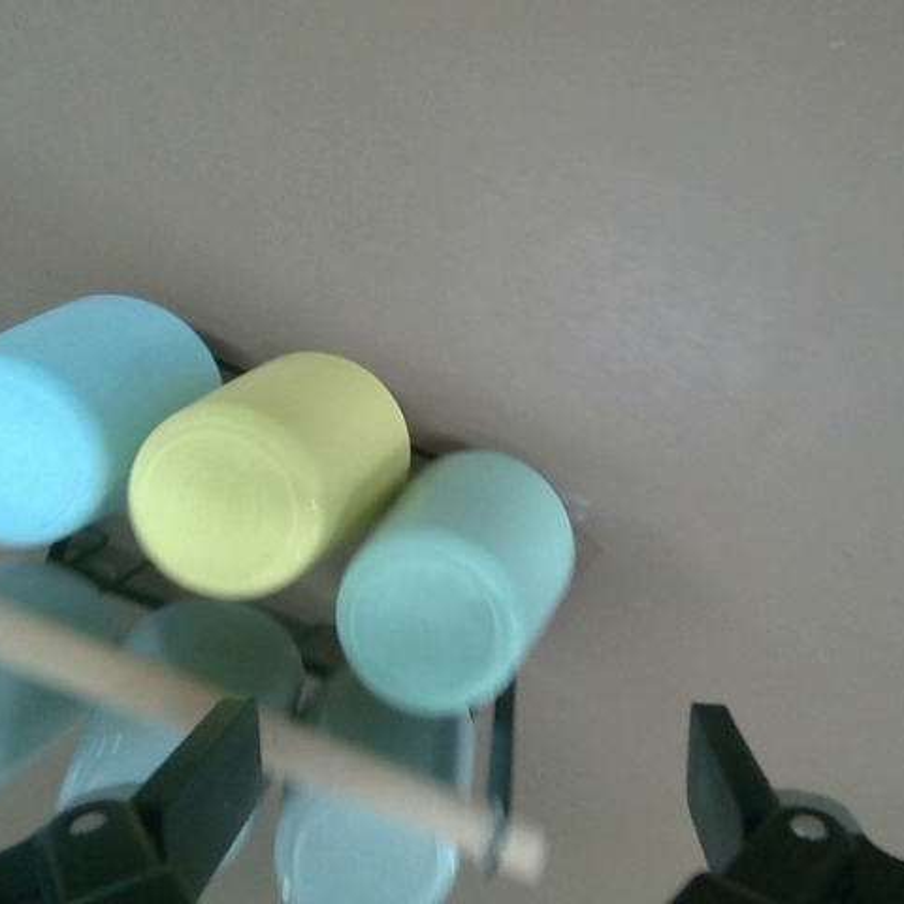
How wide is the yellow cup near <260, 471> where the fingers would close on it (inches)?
The yellow cup near <260, 471>: about 2.4 inches.
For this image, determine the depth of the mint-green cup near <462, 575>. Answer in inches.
I'd say 8.6 inches.
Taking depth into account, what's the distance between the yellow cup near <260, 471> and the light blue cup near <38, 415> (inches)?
Around 2.4 inches, point to point.
